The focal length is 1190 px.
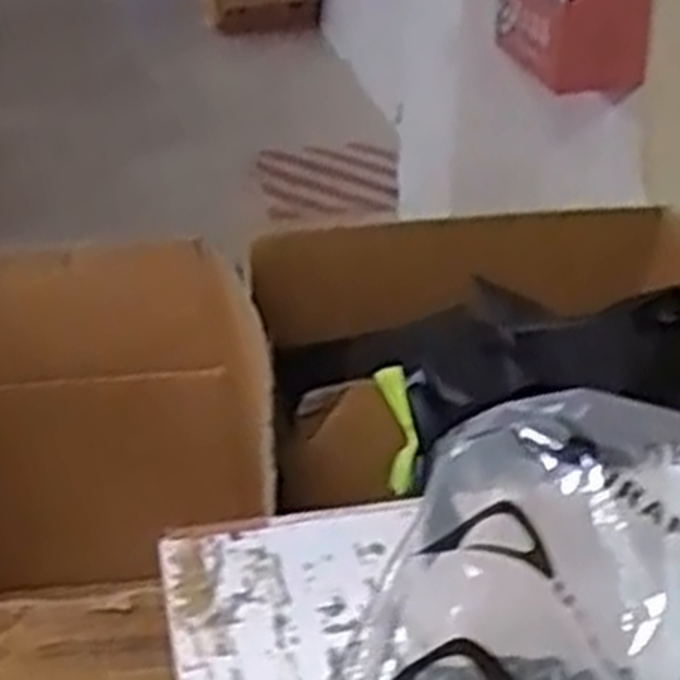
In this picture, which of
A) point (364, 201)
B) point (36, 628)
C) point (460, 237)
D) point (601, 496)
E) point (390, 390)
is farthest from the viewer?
point (364, 201)

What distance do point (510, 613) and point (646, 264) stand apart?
105.9cm

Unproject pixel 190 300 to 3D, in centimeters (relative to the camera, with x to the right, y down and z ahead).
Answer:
(-19.3, -4.9, 156.3)

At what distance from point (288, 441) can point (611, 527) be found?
646 millimetres

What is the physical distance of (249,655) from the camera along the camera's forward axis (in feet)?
2.19

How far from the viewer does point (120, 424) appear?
5.563ft

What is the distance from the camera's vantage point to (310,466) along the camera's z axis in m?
1.24

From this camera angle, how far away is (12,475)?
171.1cm

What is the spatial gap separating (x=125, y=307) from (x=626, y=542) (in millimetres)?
1052

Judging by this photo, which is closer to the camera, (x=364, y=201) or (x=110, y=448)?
(x=110, y=448)

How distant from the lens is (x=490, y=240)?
63.33 inches

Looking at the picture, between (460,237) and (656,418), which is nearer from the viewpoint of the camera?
(656,418)

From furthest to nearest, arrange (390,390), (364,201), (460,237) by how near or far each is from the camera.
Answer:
(364,201) → (460,237) → (390,390)

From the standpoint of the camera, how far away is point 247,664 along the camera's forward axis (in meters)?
0.66

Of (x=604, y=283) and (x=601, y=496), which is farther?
(x=604, y=283)

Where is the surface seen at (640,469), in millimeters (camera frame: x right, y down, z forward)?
(159, 69, 632)

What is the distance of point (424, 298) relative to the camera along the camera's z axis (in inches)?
64.15

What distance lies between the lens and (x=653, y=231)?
1.63 m

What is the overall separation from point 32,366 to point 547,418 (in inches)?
43.03

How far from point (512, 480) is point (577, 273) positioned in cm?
107.1

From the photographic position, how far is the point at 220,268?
152.8 cm

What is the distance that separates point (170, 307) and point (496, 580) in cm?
97.1

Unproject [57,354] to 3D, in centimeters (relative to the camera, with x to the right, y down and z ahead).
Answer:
(-37.4, 2.0, 158.7)
